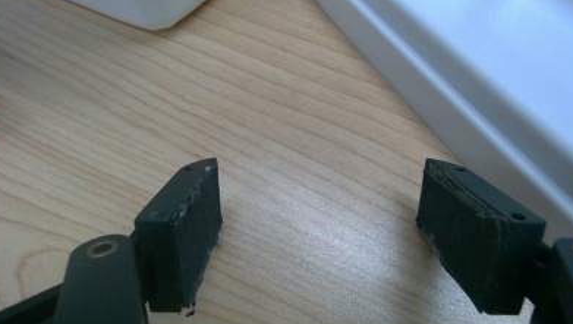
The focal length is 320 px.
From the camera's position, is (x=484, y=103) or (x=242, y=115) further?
(x=242, y=115)

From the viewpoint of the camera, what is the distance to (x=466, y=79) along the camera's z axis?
104 millimetres

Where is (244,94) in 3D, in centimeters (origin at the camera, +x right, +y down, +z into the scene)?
(-1.8, -2.9, 13.6)

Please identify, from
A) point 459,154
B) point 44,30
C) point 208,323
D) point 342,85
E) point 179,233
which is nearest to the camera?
point 179,233

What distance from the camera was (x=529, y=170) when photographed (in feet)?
0.305

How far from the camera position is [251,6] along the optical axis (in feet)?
0.541

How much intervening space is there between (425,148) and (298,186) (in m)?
0.051

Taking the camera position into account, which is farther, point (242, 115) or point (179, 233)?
point (242, 115)

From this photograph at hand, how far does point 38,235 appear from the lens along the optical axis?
107 mm

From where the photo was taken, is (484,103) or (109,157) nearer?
(484,103)

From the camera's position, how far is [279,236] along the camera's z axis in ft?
0.345

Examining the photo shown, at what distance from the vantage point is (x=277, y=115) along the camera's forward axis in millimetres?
130

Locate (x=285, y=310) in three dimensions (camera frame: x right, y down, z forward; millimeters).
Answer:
(0, 44, 94)

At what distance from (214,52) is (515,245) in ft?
0.445

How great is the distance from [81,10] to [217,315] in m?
0.166

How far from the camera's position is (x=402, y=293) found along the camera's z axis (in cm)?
9.6

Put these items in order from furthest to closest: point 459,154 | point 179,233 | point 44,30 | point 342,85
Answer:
point 44,30 → point 342,85 → point 459,154 → point 179,233

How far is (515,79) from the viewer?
9.8 centimetres

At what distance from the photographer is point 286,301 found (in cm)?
9.6

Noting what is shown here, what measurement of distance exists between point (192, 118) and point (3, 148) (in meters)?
0.073

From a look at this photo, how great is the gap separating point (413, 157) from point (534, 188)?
0.038m

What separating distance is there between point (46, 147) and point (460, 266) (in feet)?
0.480

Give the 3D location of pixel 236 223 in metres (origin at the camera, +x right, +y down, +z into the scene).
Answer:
(-0.017, 0.021, 0.108)
